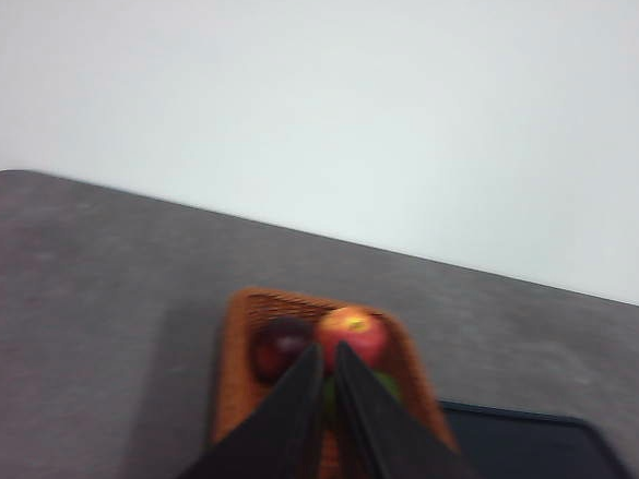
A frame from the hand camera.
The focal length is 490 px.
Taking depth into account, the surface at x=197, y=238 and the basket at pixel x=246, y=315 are 24.4 centimeters apart.
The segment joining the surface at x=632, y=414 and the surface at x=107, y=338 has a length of 65.0 centimeters.
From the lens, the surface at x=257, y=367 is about 46.6 centimeters away.
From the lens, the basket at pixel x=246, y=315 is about 49.3 centimeters away.
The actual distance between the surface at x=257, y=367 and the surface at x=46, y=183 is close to 44.8 centimeters.
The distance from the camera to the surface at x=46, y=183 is 70.5 centimeters.
